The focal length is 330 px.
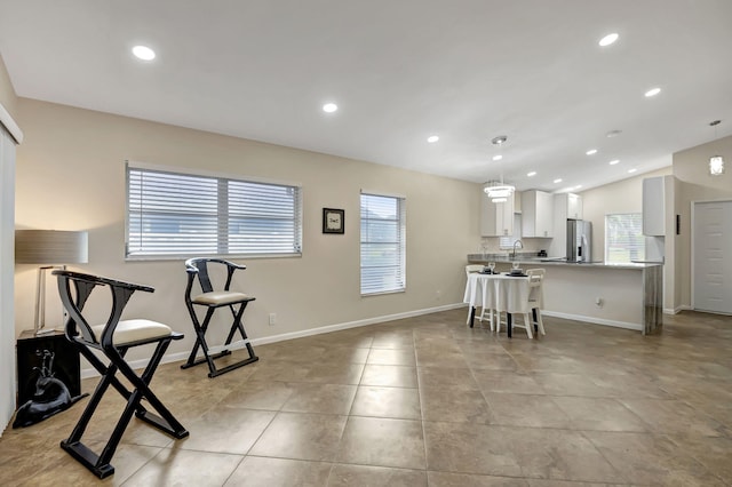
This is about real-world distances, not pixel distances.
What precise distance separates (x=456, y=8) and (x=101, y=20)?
2.29 meters

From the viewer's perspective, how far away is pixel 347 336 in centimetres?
445

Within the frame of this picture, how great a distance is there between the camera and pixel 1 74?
92.0 inches

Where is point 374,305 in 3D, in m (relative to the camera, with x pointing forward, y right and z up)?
(5.23, 0.14, -0.99)

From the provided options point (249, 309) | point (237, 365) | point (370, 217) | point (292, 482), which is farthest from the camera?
point (370, 217)

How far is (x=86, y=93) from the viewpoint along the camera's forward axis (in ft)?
9.25

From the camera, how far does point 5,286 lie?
7.16ft

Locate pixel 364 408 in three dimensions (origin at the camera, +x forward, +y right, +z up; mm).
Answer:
(2477, -13, -1241)

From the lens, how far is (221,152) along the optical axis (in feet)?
12.4

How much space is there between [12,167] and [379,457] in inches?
124

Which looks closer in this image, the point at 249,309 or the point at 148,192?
the point at 148,192

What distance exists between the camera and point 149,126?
11.0ft

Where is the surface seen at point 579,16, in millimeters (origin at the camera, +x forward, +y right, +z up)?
(2488, 1609, 1713)

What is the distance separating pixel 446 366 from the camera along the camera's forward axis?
11.0 ft

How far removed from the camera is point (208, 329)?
3.67 m

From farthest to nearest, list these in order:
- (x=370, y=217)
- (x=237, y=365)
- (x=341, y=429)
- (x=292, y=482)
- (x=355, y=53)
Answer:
1. (x=370, y=217)
2. (x=237, y=365)
3. (x=355, y=53)
4. (x=341, y=429)
5. (x=292, y=482)

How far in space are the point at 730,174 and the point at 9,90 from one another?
32.3ft

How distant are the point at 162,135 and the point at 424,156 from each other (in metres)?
3.45

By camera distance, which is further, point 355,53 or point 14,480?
point 355,53

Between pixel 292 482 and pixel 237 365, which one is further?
pixel 237 365

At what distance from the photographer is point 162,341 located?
6.98 feet

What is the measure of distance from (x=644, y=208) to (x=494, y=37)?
5.91m

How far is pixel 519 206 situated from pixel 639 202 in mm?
2732
